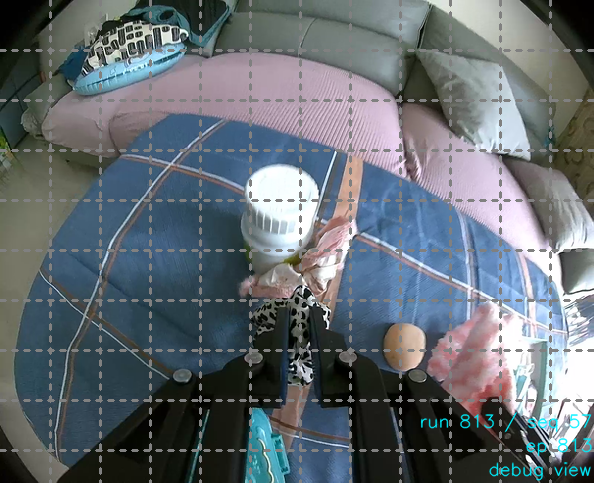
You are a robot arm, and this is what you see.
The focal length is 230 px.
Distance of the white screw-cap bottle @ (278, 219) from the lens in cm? It's roughly 13.9 centimeters from the lens.
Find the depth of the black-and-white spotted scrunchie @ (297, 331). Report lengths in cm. Approximately 11.6 centimeters.
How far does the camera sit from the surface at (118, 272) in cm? 18.5 centimeters, roughly.
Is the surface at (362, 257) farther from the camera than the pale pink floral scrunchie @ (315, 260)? Yes.
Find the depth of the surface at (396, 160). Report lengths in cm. Somewhere near 39.0 centimeters.
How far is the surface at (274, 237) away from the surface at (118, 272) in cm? Roughly 17.6 centimeters.
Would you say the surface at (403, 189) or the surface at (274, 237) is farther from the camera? Probably the surface at (403, 189).
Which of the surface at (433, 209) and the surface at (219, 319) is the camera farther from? That would be the surface at (433, 209).
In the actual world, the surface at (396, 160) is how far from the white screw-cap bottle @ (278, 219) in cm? About 36.7 centimeters apart.
